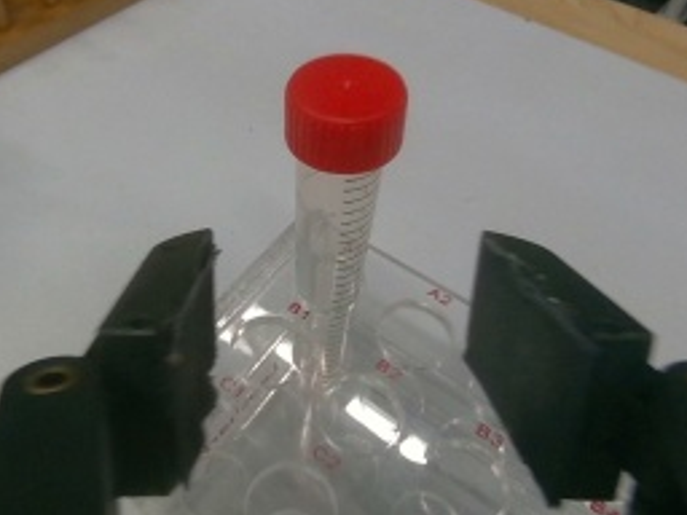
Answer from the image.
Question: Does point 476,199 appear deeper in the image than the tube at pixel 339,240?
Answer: yep

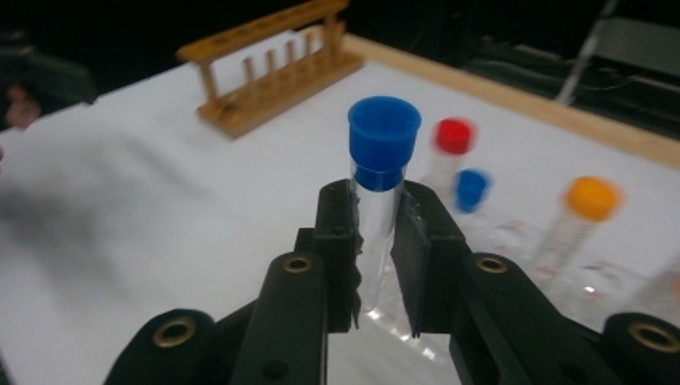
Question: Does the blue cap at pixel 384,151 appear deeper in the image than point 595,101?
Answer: nope

